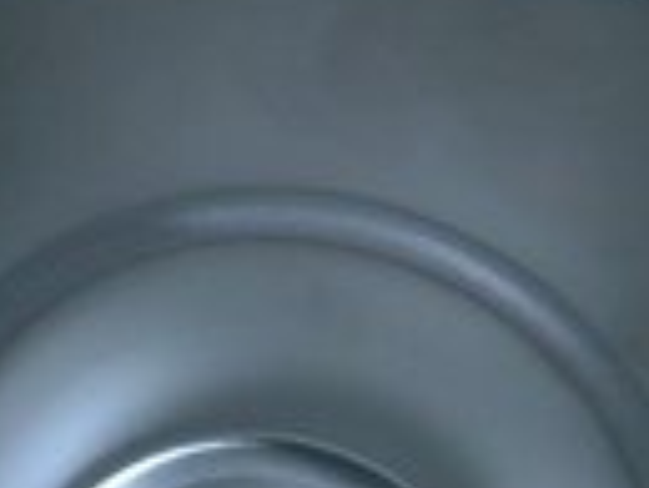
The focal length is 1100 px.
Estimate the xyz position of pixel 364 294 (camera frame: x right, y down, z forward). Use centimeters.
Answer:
(0.4, 0.5, 10.9)

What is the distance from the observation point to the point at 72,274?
0.325ft

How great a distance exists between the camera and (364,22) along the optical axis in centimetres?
9.4

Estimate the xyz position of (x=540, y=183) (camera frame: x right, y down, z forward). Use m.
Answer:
(0.018, -0.005, 0.098)

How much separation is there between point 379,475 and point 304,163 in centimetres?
3.6

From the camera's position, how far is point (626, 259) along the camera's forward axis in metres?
0.096

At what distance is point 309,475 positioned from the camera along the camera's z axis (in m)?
0.120

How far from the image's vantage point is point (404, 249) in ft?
0.345

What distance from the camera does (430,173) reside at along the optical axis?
101 mm

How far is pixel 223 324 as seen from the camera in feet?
0.364

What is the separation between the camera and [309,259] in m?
0.107

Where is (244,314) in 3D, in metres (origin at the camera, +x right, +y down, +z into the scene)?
(-0.008, 0.007, 0.110)

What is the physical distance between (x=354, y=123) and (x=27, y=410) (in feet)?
0.131

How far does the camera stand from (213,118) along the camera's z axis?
0.320 feet

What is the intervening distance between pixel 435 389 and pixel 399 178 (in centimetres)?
2.3
